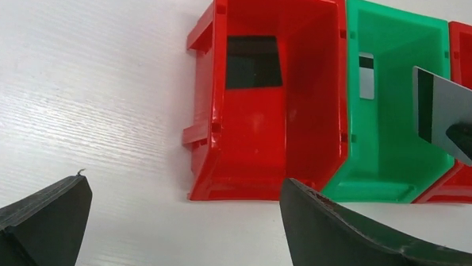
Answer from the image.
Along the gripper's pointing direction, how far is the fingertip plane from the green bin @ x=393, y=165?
0.138 metres forward.
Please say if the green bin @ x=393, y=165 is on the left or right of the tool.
Pretty sure it's right.
